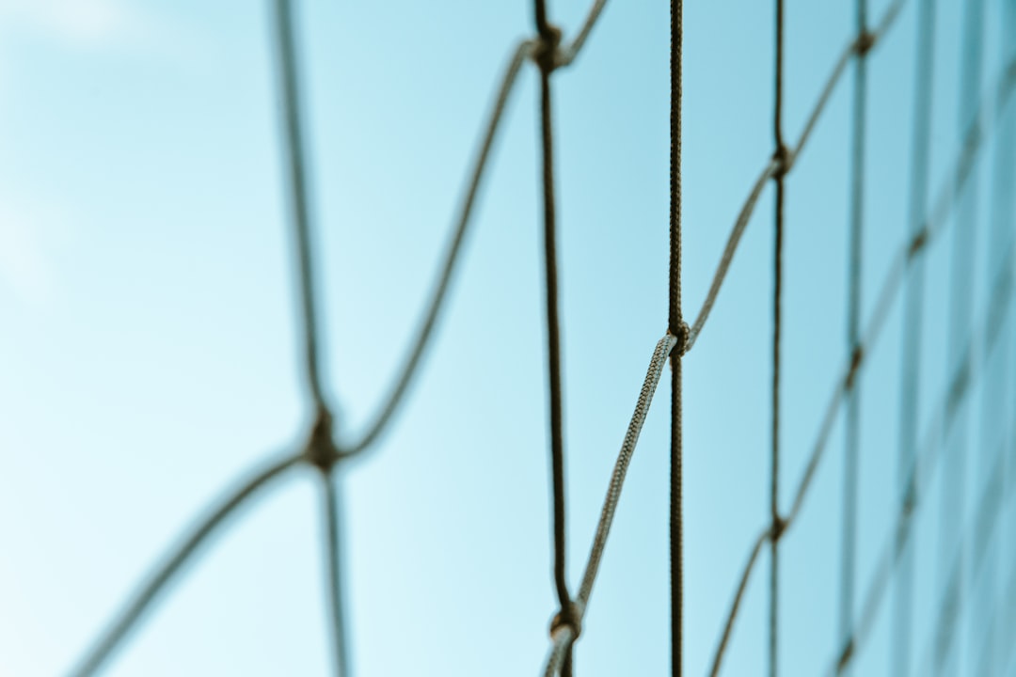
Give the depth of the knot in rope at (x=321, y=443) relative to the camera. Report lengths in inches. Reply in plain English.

The knot in rope at (x=321, y=443) lies at roughly 11.0in from the camera.

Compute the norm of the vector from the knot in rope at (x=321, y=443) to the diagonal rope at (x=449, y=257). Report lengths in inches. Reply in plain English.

Straight-line distance, the knot in rope at (x=321, y=443) to the diagonal rope at (x=449, y=257): 2.2in.

